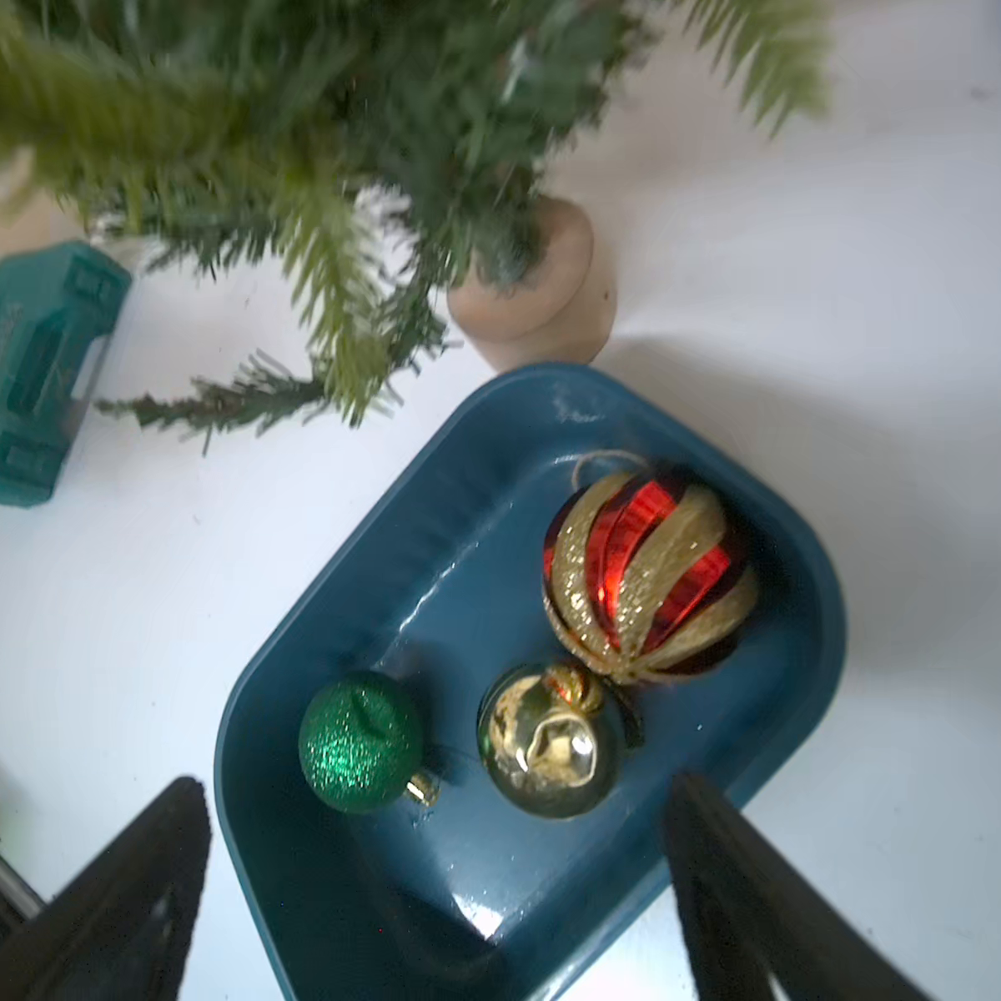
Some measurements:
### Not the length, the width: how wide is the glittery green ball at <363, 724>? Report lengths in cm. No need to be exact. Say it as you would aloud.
Six centimetres.

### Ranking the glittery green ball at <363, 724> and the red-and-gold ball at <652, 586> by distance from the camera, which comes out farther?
The glittery green ball.

